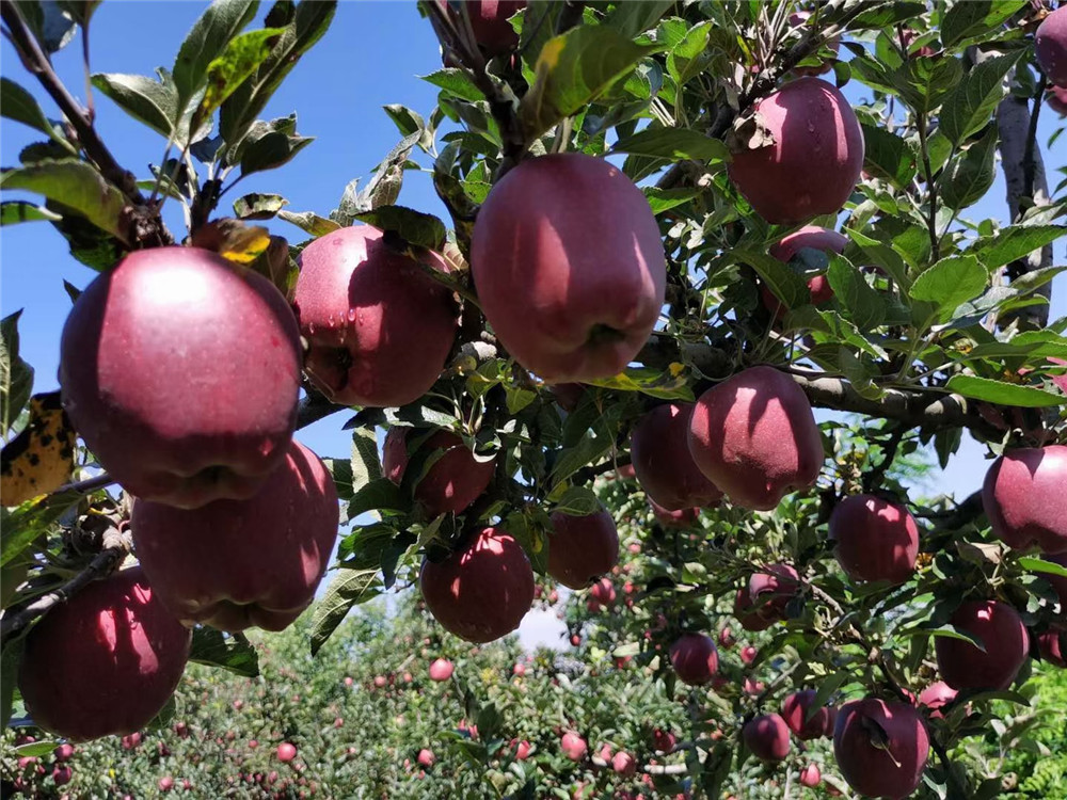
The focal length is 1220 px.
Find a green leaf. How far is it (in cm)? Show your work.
Position in the image: (575, 74)
Edge pixels: (520, 121), (622, 35)
Size in the image = √((622 − 520)² + (121 − 35)²) = 133 px
Actual size ≈ 4.6 cm
Depth = focal length × actual size ÷ size in the image = 1220 × 4.6 ÷ 133 = 42.2 cm
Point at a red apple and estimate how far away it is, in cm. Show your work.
Position in the image: (182, 376)
Edge pixels: (140, 250), (225, 497)
Size in the image = √((225 − 140)² + (497 − 250)²) = 261 px
Actual size ≈ 8.7 cm
Depth = focal length × actual size ÷ size in the image = 1220 × 8.7 ÷ 261 = 40.7 cm
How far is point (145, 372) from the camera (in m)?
0.40
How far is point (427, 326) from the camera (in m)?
0.52
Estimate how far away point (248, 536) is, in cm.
44.9
